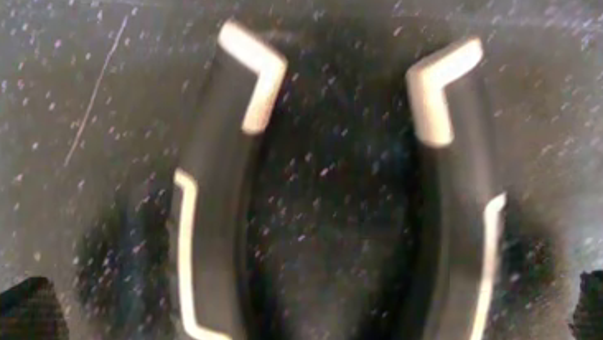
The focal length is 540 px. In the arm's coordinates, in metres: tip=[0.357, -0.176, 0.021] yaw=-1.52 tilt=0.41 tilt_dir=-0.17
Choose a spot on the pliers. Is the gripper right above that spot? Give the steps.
Pliers: at (216, 212)
Spot straight below the gripper: (306, 293)
Gap right in the picture ≈ -0.016 m
Gap up in the picture ≈ 0.020 m
Picture right, in the arm's axes = (cos(yaw), sin(yaw)) = (cos(-1.52), sin(-1.52)) = (0.051, -0.999)
Picture up, in the arm's axes = (-sin(yaw), cos(yaw)) = (0.999, 0.051)
Move = gap right × picture right + gap up × picture up = -0.016 × (0.051, -0.999) + 0.020 × (0.999, 0.051) = (0.019, 0.017) m
Goal = tip + move = (0.357, -0.176) + (0.019, 0.017) = (0.376, -0.159) m
Distance to move = √(0.019² + 0.017²) = 0.025 m
Lined up (within 0.02 m)? 0.025 ≥ 0.02, so no
